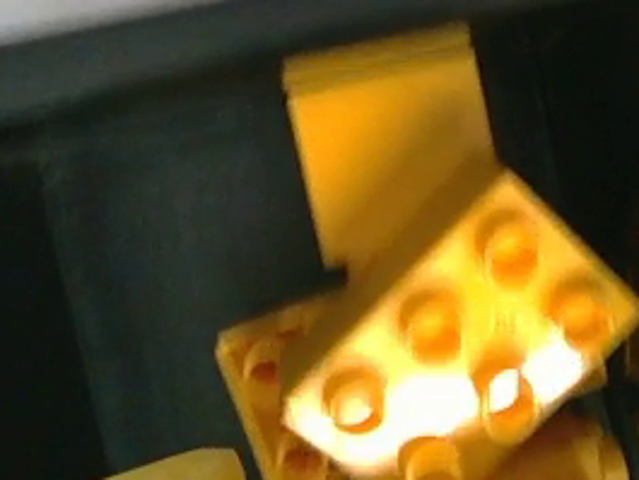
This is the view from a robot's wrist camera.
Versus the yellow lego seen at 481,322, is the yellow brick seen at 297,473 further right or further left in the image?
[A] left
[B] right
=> A
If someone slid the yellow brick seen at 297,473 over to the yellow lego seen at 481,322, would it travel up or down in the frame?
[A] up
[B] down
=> A
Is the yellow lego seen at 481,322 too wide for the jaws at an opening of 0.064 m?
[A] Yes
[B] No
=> B
